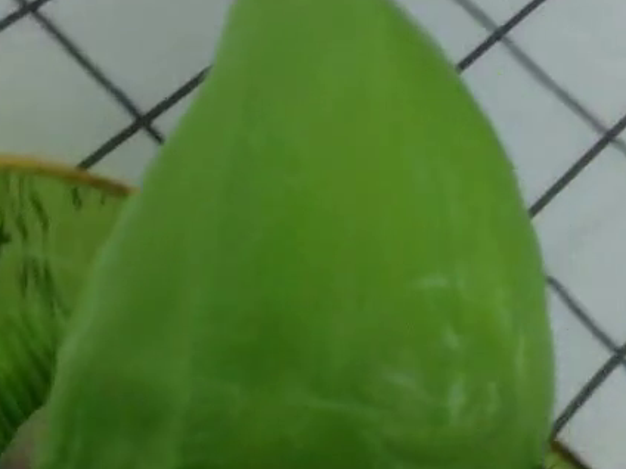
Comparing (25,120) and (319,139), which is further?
(25,120)

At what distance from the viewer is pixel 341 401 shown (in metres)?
0.096

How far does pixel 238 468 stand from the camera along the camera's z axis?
9.6 centimetres

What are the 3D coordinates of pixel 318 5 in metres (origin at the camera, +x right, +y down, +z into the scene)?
(0.000, -0.019, 0.110)

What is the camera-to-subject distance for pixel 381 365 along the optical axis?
0.097 m

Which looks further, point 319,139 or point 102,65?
point 102,65

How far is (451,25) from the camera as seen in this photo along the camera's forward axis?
35.3 cm

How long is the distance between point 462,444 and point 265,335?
0.017 metres

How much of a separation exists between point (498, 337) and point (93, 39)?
23.1cm

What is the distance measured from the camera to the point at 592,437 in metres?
0.313

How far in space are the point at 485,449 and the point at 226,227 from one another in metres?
0.026

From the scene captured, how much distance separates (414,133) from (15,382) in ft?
0.574

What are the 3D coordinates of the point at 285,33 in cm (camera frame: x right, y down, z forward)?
(-0.2, -1.6, 10.8)

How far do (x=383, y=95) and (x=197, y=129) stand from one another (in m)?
0.015

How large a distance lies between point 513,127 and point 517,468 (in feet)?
0.808

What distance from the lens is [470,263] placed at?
102 mm

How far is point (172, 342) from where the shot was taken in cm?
9.8

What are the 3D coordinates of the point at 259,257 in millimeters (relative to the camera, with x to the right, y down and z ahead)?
(-4, 2, 97)

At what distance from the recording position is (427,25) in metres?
0.351

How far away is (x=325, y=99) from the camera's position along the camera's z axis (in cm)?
10.3
